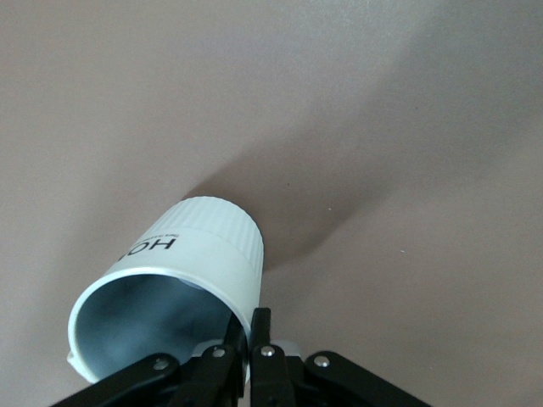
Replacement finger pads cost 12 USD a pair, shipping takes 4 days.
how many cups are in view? There is one cup in view.
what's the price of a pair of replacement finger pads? 12 USD a pair
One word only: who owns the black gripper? Unknown
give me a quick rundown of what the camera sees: A white cup with a ribbed band near its base and some dark lettering lies tipped over, its open end facing the camera. Black gripper fingers with shiny screws are at the bottom, right by the rim. The rest is a plain beige surface with a soft shadow stretching to the upper right.
More than 10 cm between the camera and the surface at <248, 321>? True or false? True
What's the distance from my viewpoint to the mug at <199, 250>? 15.6 cm from the camera.
